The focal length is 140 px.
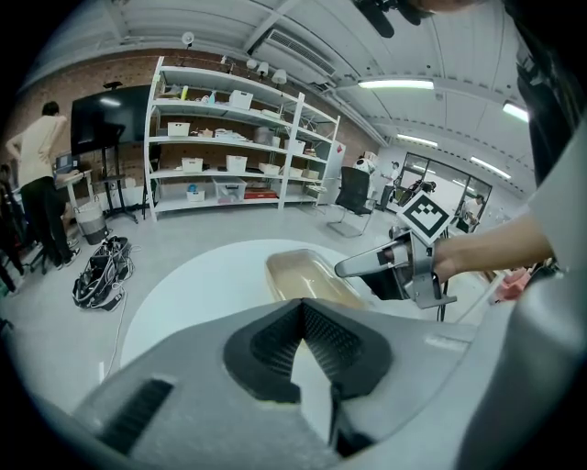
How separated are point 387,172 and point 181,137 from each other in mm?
6698

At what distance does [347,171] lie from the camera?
1.890m

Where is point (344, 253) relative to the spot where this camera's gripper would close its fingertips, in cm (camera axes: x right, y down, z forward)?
(59.8, 24.4, 161.5)

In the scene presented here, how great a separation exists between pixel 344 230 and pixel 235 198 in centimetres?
182.9

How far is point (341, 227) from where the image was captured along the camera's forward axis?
245.1 cm

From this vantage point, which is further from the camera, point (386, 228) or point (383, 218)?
point (383, 218)

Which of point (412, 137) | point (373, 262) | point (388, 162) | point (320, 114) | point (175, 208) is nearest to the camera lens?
point (373, 262)

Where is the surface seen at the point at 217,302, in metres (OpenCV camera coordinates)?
(-0.133, 0.120, 0.198)

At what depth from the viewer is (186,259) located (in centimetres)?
107.5

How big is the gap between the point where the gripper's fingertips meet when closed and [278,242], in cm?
26.1

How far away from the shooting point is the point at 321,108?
2.650 m

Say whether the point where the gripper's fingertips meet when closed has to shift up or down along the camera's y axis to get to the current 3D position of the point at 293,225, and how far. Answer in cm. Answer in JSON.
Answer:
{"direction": "up", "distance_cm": 13.7}

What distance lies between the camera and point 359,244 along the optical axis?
6.684 ft

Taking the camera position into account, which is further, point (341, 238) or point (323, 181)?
point (323, 181)

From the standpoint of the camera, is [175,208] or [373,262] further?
[175,208]

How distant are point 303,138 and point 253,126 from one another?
1.138 metres

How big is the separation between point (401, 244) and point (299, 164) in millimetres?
3218

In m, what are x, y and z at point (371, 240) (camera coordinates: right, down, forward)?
(1.295, 0.164, 2.276)

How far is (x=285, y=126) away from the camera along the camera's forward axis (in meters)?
1.959

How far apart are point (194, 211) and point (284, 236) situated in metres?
1.440

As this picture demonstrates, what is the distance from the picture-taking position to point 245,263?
0.285 m

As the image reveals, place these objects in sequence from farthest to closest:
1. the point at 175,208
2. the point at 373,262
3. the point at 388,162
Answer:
1. the point at 388,162
2. the point at 175,208
3. the point at 373,262

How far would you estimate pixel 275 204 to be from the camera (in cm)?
277.0

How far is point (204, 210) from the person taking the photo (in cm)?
191.7

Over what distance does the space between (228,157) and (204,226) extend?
1002 mm

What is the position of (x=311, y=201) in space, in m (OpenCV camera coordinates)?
(0.344, -0.723, 3.366)

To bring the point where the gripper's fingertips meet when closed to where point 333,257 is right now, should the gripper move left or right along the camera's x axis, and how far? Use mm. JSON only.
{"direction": "right", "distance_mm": 88}
